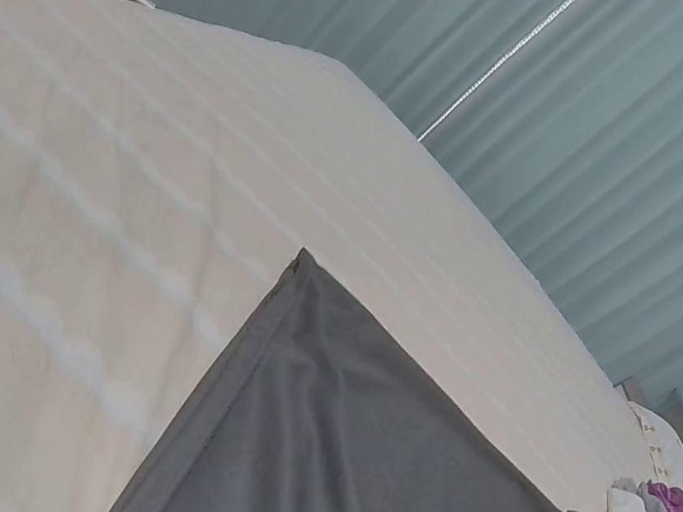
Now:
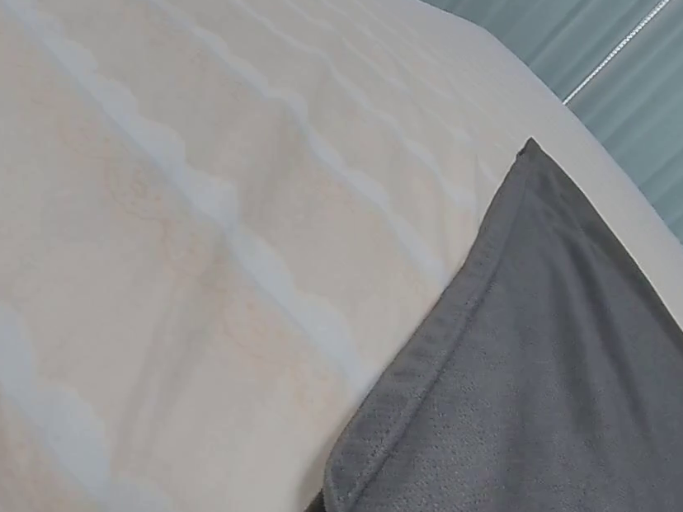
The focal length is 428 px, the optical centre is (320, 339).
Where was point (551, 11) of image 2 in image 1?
[418, 35]
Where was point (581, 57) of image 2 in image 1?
[447, 83]
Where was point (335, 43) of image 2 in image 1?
[30, 168]
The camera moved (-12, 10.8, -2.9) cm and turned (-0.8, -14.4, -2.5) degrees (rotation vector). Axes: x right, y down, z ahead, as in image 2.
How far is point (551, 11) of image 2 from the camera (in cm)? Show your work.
In image 1: (418, 35)
Lens distortion: too large to triangulate
Estimated depth ≈ 115.5 cm
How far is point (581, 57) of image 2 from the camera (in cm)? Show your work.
In image 1: (447, 83)
Lens distortion: too large to triangulate
Estimated depth ≈ 117.8 cm
